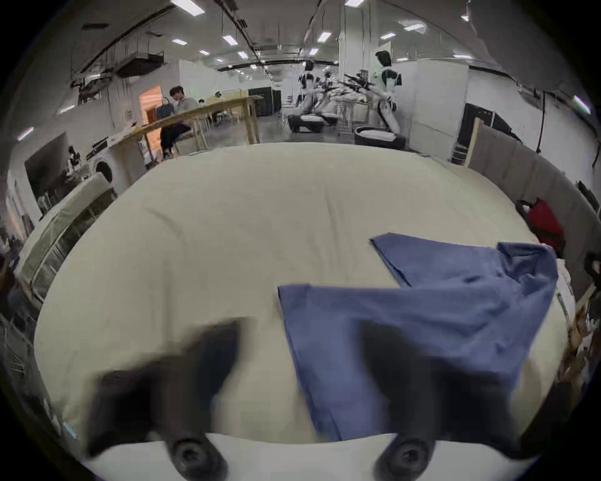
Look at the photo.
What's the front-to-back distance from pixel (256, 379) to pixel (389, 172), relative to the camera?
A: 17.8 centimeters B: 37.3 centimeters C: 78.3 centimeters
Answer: B: 37.3 centimeters
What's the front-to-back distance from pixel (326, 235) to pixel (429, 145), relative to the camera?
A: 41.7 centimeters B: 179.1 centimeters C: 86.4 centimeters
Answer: B: 179.1 centimeters
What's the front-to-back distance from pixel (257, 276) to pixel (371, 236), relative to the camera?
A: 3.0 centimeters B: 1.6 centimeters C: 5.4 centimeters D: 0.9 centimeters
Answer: C: 5.4 centimeters
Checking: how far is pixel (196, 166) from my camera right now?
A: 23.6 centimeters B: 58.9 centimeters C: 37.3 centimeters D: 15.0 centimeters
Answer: B: 58.9 centimeters
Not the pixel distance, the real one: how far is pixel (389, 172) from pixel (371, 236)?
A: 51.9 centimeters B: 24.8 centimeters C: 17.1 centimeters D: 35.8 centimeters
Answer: D: 35.8 centimeters
